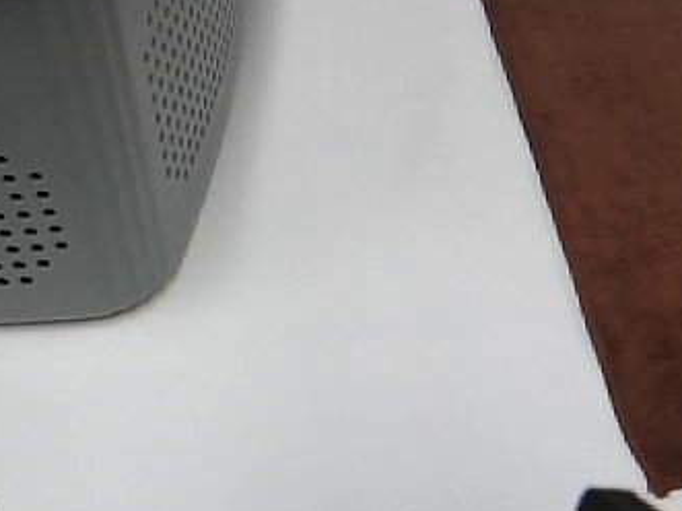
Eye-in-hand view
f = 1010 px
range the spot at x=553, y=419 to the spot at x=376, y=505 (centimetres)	8.3
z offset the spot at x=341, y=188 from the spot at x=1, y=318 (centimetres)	6.7
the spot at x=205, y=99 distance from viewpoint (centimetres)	49.2
